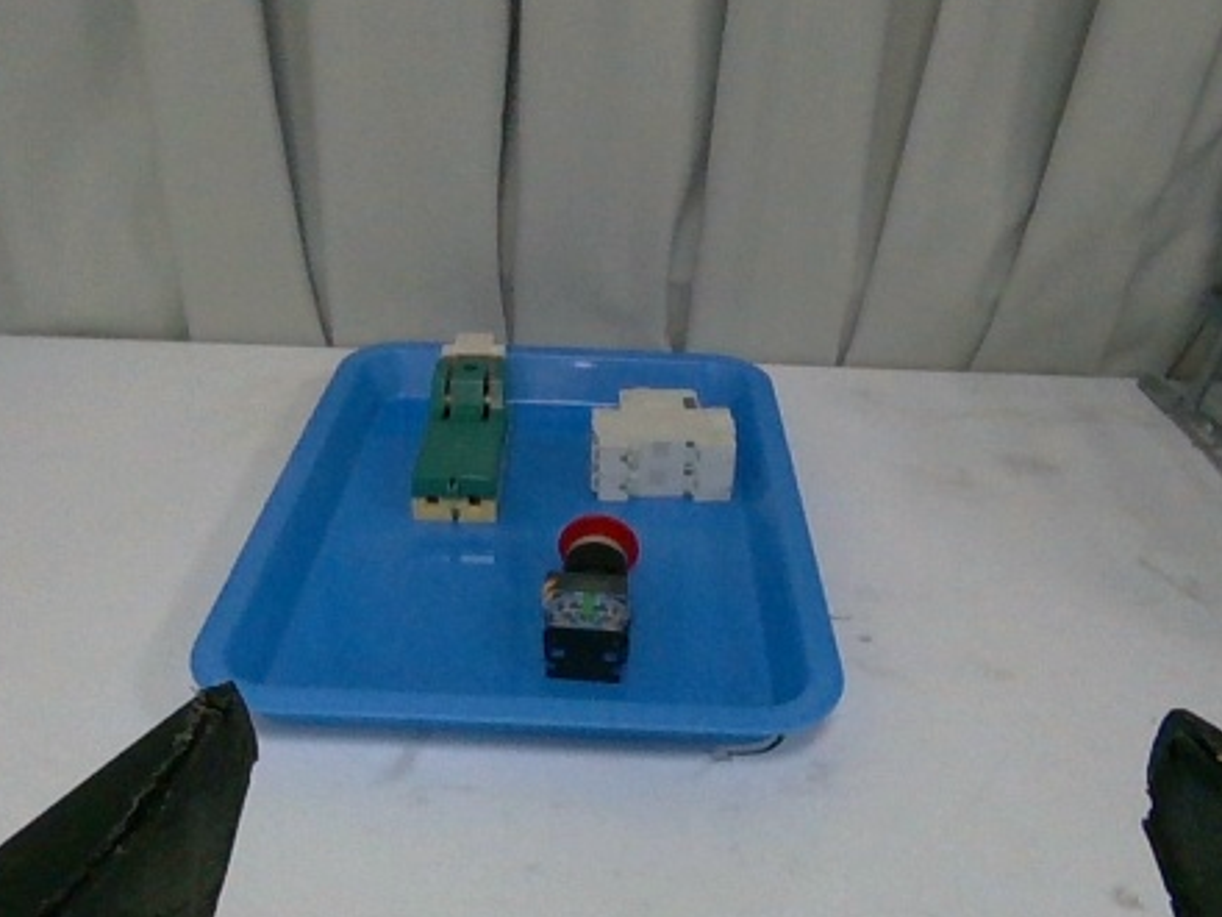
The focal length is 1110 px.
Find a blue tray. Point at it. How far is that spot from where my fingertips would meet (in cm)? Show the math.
Where the fingertips would meet: at (679, 700), depth ≈ 10.2 cm
Blue tray: at (390, 618), depth ≈ 51.7 cm
Forward = object depth - fingertip depth = 51.7 - 10.2 = 41.5 cm
Right of the fingertips ≈ -9.8 cm
Down from the fingertips ≈ 4.9 cm
Distance = sqrt(forward^2 + right^2 + down^2) = sqrt(41.5^2 + (-9.8)^2 + 4.9^2) = 42.9 cm
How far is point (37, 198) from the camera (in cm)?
69.4
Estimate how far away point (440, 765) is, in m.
0.443
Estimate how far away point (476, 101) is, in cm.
64.8
